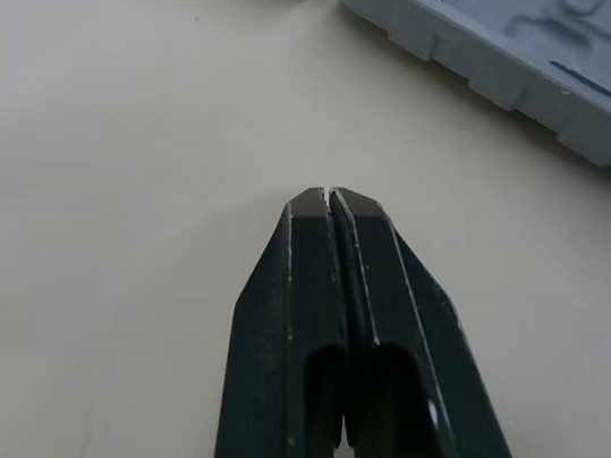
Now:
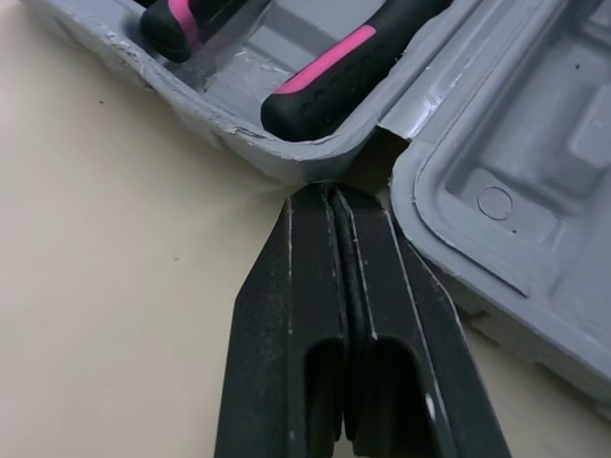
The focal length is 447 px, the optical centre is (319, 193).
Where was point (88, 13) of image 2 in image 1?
out of view
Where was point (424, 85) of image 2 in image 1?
out of view
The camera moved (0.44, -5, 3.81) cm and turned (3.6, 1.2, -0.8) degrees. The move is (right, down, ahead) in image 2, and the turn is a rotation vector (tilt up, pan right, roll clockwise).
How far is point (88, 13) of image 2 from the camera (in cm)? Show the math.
Same point in image 1: out of view, so can't triangulate
Depth: about 9.9 cm
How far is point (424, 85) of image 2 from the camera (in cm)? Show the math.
Same point in image 1: out of view, so can't triangulate
Depth: about 9.1 cm
